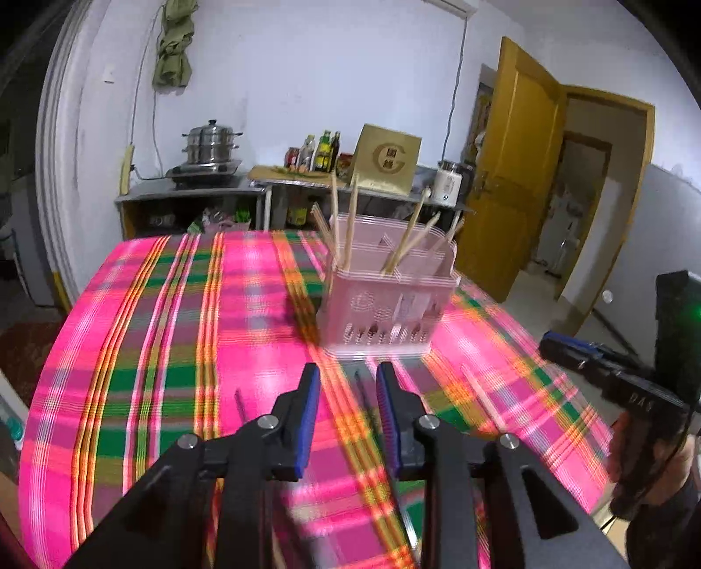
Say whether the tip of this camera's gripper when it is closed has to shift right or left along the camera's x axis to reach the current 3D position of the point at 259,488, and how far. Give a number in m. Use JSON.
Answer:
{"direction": "left", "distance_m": 0.022}

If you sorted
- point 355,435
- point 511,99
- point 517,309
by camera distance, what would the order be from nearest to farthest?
1. point 355,435
2. point 511,99
3. point 517,309

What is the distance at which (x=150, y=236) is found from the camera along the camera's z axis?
104.0cm

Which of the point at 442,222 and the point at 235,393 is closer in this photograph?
the point at 235,393

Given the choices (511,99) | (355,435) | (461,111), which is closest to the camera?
(355,435)

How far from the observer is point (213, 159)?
1.028 metres

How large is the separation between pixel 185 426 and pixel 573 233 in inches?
178.96

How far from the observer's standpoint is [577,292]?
2202 millimetres

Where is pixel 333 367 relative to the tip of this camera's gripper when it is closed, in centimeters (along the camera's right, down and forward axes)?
(-1.5, 4.1, 17.0)

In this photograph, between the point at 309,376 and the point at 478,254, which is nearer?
the point at 309,376

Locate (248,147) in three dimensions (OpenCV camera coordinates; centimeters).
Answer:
(-56.1, -87.9, 129.0)

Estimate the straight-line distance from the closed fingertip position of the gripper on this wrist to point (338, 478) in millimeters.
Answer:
131

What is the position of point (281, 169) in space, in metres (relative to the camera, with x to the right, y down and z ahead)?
(-0.312, -0.629, 1.157)

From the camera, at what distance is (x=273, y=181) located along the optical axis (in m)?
1.023

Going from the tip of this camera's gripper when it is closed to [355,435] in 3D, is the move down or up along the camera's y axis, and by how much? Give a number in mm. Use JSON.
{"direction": "down", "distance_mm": 92}

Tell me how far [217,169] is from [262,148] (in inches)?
18.21

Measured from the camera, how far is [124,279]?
349mm

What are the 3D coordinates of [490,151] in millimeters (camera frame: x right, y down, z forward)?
(838, -873, 1237)

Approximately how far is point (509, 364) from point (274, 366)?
0.335m

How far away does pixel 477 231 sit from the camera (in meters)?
1.534

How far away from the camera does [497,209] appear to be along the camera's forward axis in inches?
58.58

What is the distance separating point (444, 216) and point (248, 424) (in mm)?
1684

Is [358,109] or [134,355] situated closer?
[134,355]

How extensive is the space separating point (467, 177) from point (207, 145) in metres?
1.325

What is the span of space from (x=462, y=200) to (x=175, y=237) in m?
1.401

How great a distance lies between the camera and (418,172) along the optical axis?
1405 millimetres

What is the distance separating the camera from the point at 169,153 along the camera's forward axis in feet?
3.769
